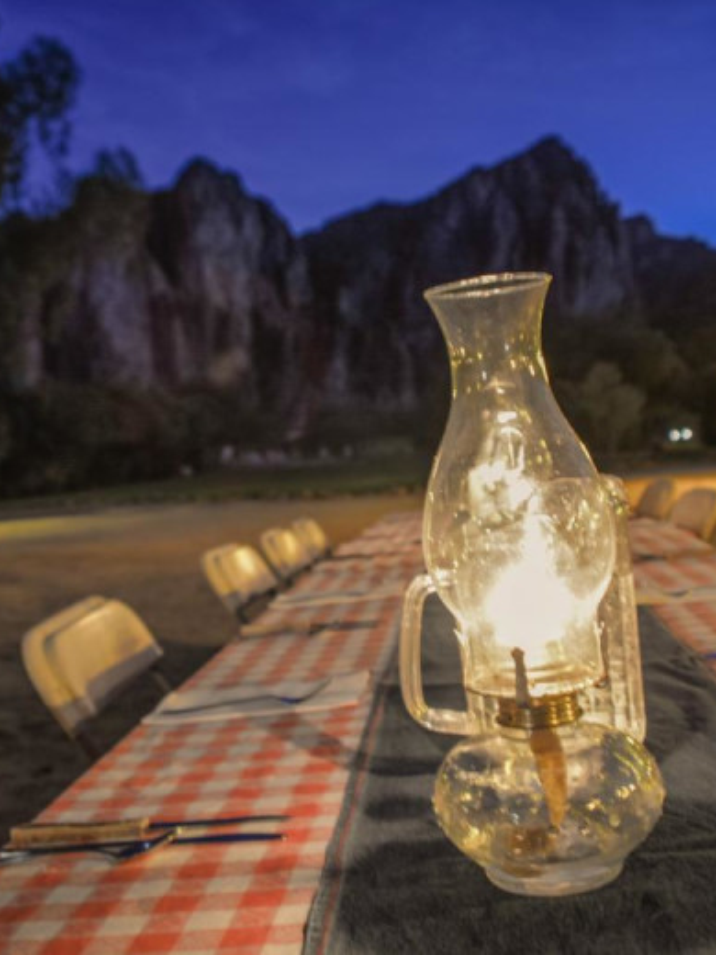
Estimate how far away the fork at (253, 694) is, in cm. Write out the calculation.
Edge pixels: (158, 706), (322, 692)
Real size parallel to the image plane ≈ 29.0 cm
Size in the image = √((322 − 158)² + (706 − 692)²) = 165 px
Focal length ≈ 870 px
Distance from the camera = focal length × real size / size in the image = 870 × 29.0 / 165 = 152.9 cm
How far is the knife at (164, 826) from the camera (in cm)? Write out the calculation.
Edge pixels: (8, 837), (287, 821)
Real size parallel to the image plane ≈ 33.1 cm
Size in the image = √((287 − 8)² + (837 − 821)²) = 279 px
Distance from the camera = focal length × real size / size in the image = 870 × 33.1 / 279 = 103.2 cm
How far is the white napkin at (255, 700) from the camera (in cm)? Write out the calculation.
Edge pixels: (152, 712), (370, 687)
Real size parallel to the image plane ≈ 38.4 cm
Size in the image = √((370 − 152)² + (712 − 687)²) = 219 px
Distance from the camera = focal length × real size / size in the image = 870 × 38.4 / 219 = 152.5 cm
